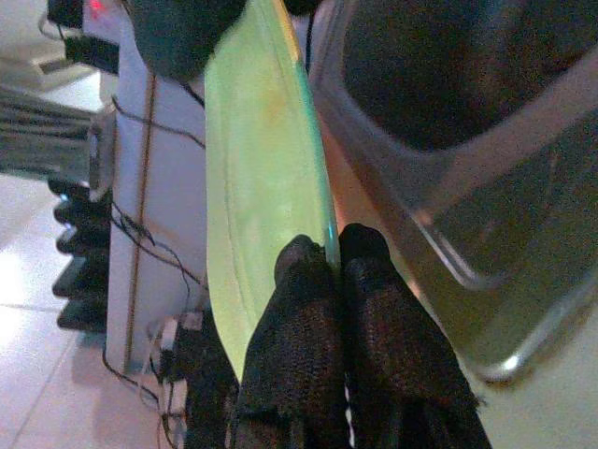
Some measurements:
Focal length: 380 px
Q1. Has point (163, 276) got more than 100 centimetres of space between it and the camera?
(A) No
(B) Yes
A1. (A)

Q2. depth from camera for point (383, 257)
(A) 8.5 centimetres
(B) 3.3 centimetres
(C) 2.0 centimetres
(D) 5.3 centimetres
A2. (A)

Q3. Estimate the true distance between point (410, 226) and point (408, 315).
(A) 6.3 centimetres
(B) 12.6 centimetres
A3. (B)

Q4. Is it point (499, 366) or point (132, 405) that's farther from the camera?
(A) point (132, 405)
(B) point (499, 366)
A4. (A)

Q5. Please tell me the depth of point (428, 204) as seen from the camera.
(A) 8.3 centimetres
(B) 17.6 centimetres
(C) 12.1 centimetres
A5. (B)

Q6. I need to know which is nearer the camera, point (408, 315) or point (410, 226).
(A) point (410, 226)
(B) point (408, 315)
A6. (B)

